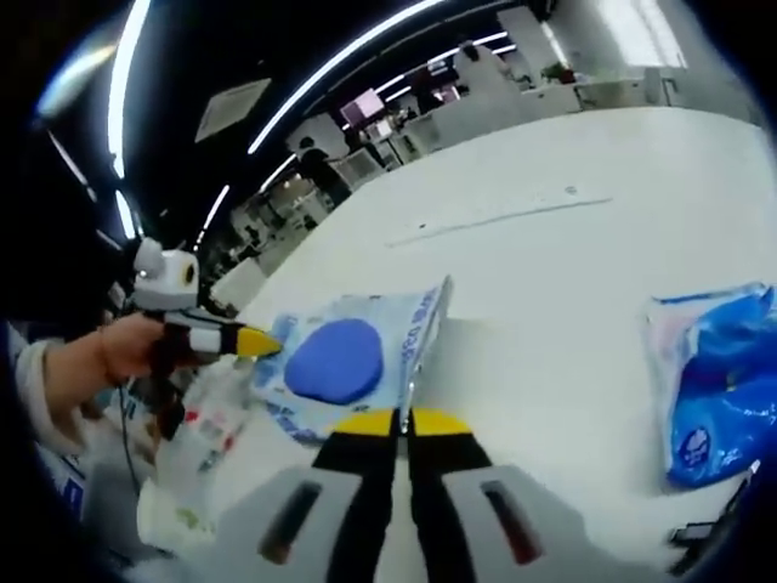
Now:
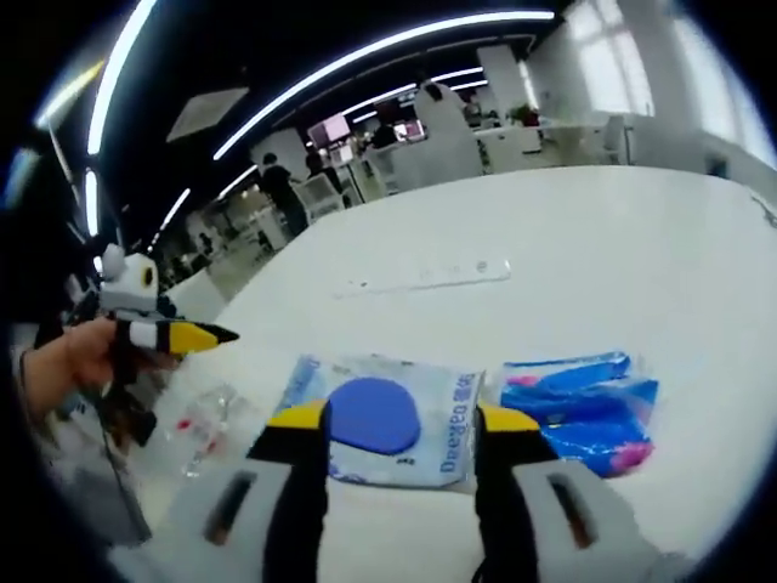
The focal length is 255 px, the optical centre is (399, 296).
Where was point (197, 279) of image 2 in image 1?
[243, 267]
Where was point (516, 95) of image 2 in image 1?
[546, 56]
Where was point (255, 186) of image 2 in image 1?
[296, 175]
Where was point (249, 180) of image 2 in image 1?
[289, 169]
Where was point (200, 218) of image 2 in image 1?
[244, 211]
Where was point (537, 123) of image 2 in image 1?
[573, 79]
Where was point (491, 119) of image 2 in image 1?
[525, 83]
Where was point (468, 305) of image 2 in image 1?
[567, 230]
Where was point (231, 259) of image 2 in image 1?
[279, 246]
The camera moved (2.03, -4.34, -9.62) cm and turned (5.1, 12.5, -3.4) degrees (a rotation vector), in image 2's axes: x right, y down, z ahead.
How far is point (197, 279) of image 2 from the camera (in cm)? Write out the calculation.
Match in image 1: (243, 267)
Lens distortion: too large to triangulate
Depth by eye ≈ 153.6 cm
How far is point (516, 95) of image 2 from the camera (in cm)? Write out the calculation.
Match in image 1: (546, 56)
Lens distortion: too large to triangulate
Depth by eye ≈ 354.2 cm
